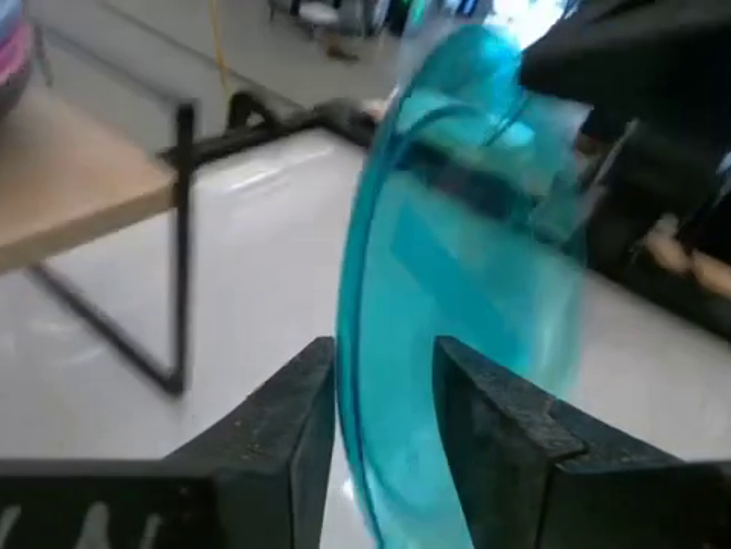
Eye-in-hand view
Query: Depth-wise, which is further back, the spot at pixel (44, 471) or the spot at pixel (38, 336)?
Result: Farther: the spot at pixel (38, 336)
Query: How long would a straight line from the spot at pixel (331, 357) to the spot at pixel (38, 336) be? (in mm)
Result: It's about 293 mm.
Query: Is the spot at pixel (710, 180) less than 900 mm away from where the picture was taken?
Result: Yes
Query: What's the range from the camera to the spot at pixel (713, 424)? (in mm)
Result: Estimated at 401 mm.
